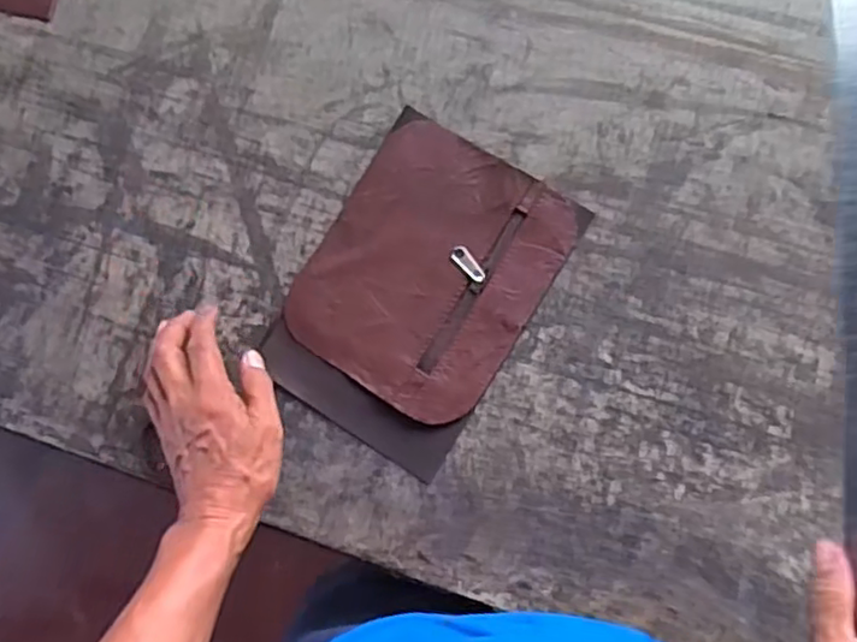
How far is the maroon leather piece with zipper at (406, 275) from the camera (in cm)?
53.8
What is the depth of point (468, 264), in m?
0.530
